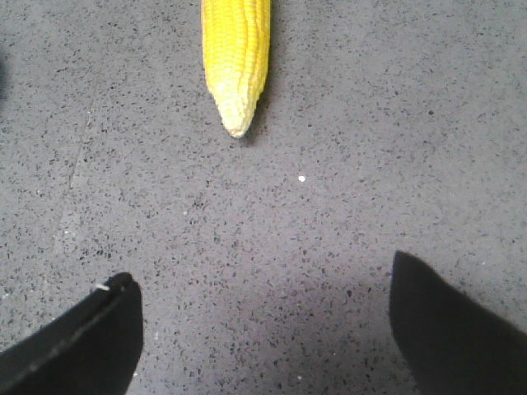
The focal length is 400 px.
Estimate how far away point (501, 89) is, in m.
0.289
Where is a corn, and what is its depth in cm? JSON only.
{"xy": [236, 25], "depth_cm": 26.3}
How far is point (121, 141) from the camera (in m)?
0.278
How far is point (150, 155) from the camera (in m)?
0.272
